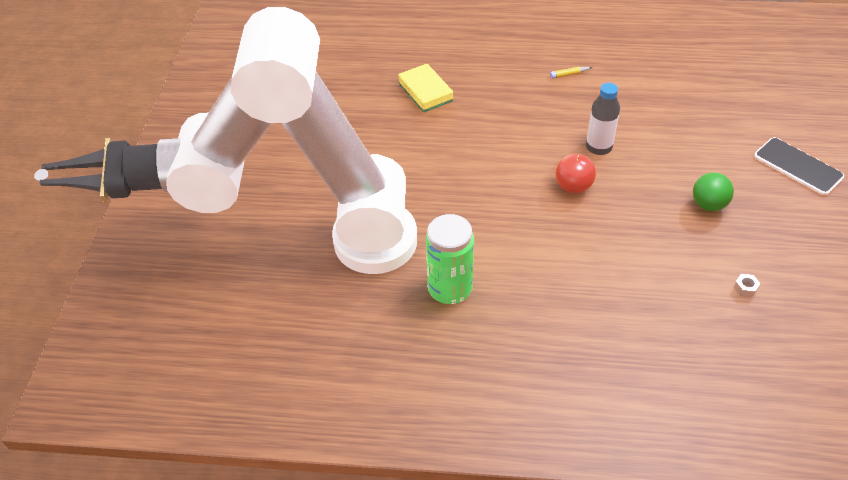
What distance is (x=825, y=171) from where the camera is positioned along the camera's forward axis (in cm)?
150.3

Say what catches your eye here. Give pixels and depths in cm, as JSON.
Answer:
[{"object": "sponge", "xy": [425, 88], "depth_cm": 165.6}, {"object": "bottle", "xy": [603, 120], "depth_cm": 149.5}]

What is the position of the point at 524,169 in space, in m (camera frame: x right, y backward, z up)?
(0.184, -1.539, 0.129)

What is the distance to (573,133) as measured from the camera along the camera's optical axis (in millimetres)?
1598

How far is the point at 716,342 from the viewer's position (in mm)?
1284

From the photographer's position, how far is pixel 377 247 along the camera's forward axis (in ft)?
4.436

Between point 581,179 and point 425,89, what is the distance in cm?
38.7

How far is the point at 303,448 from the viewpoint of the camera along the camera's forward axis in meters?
1.188

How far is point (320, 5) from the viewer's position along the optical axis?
1.897 meters

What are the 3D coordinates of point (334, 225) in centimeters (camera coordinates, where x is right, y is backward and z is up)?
(-15.1, -141.8, 2.4)

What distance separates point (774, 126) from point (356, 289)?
0.859 meters

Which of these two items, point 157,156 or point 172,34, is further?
point 172,34

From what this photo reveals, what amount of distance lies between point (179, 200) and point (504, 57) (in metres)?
0.777

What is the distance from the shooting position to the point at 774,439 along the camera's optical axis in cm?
117.7

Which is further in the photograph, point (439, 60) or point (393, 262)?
point (439, 60)

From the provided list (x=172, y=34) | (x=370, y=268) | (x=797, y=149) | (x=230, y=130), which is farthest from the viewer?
(x=172, y=34)

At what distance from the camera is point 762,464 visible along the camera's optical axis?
1.154 metres

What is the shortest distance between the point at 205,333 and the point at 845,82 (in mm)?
1315
